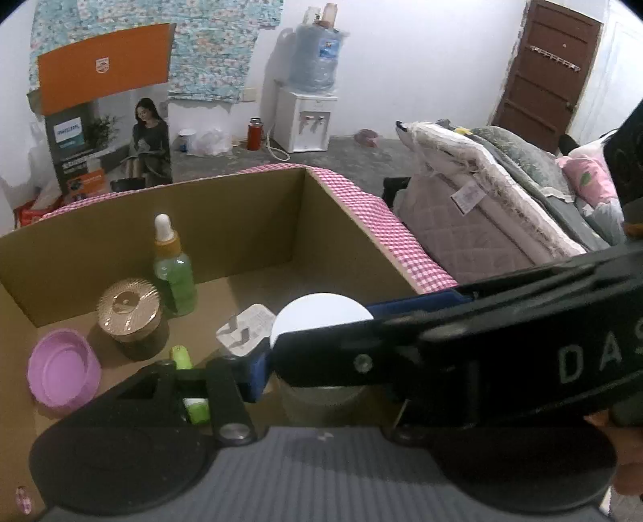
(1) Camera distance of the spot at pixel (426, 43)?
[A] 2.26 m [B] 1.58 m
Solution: B
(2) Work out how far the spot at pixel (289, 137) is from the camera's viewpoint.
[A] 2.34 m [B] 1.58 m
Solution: B
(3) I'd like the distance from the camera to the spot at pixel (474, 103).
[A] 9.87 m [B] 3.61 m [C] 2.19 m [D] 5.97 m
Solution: C
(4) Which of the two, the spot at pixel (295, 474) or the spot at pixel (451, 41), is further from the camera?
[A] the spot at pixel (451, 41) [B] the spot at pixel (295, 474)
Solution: A
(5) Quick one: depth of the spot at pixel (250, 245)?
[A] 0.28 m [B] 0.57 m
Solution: A
